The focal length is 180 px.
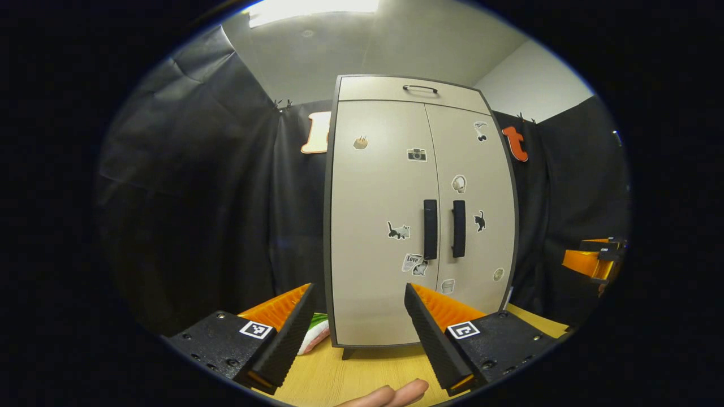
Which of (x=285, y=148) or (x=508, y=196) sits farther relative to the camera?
(x=285, y=148)

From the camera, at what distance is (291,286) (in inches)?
31.56

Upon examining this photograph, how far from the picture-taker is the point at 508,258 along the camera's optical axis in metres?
0.366

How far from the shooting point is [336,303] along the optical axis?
375 mm

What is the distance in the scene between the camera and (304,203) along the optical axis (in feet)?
2.740

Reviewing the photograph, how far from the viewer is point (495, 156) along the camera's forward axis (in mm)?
404

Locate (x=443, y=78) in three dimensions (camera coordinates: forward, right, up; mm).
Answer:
(1327, 888, 1560)

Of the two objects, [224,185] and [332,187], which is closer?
[332,187]

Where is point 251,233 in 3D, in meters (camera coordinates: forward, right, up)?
(0.683, -0.479, -0.139)

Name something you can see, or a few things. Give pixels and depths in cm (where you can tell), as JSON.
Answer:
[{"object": "pale shoe cabinet", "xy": [418, 214], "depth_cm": 39.0}, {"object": "wooden worktop", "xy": [362, 373]}]

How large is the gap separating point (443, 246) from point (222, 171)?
723mm

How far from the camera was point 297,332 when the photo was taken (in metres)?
0.082

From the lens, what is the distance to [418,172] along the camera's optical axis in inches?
15.79

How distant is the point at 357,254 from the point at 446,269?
0.219 m

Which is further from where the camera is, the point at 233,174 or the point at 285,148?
the point at 285,148

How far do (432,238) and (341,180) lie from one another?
0.806ft

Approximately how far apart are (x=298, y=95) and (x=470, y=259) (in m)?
1.362

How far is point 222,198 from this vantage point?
0.496m
